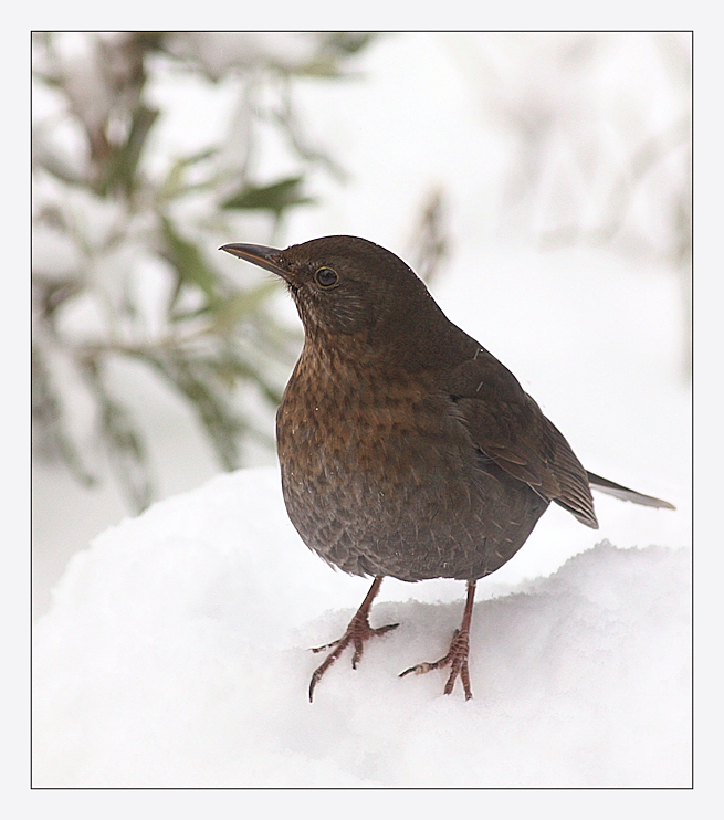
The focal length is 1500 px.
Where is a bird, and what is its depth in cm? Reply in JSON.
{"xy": [408, 438], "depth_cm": 54.7}
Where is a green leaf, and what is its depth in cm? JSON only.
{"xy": [270, 196], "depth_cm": 73.7}
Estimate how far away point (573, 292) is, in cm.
75.1
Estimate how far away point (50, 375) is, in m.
0.78
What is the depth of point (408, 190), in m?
0.73
